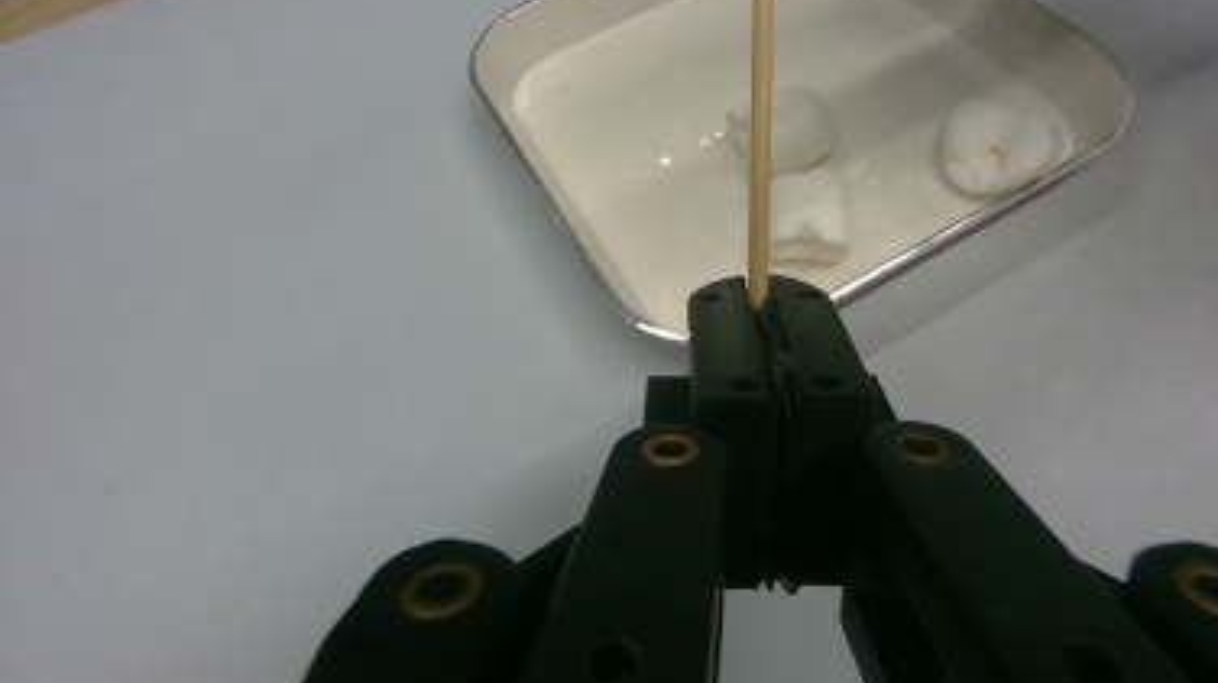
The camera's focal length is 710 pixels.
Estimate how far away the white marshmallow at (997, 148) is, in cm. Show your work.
Physical size ≈ 2.9 cm
Endpoints: (941, 148), (1054, 148)
Size in pixels = 1054 − 941 = 113 px
Distance = focal length × physical size / size in pixels = 710 × 2.9 / 113 = 18.2 cm
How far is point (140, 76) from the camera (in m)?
0.27
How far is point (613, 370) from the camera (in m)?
0.18
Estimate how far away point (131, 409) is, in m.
0.19
